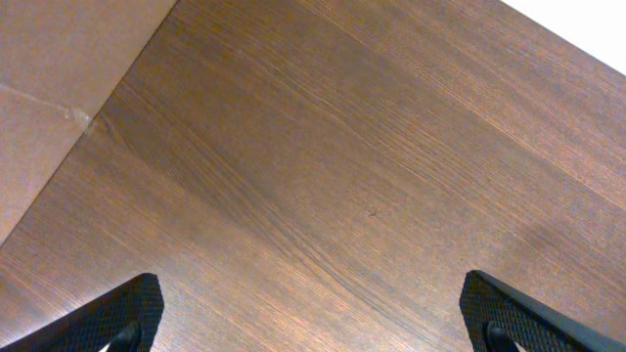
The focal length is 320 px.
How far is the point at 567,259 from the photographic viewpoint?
14.88 inches

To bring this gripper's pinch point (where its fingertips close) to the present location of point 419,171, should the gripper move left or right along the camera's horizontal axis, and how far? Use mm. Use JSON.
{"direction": "right", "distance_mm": 129}

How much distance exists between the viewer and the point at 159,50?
40.7 centimetres

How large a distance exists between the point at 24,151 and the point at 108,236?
0.509 ft

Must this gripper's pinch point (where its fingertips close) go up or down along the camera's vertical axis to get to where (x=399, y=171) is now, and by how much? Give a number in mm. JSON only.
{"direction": "up", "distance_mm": 40}

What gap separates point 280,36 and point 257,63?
4.5cm

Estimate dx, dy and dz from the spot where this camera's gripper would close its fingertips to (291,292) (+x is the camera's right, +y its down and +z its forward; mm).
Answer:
(-27, 105, 284)

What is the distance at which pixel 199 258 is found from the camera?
384 mm

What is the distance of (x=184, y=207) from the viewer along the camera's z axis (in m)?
0.39

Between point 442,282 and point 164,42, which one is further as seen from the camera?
point 164,42

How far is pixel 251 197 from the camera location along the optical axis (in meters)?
0.39

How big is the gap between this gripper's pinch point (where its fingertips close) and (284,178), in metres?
0.30

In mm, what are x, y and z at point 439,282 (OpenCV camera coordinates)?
(149, 126, 378)

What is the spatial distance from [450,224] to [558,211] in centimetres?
13.3

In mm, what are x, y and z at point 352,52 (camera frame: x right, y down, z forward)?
(48, -159, 404)

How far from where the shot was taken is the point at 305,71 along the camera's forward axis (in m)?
0.40

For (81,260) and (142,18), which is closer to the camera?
(81,260)

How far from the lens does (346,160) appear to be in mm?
392

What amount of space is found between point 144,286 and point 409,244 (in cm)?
34.0

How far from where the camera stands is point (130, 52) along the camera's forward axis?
408mm

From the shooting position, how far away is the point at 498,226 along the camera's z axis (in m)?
0.38

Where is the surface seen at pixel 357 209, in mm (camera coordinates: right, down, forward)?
(52, 40, 386)

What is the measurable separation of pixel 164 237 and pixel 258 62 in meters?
0.25

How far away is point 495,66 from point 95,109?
51.2 centimetres
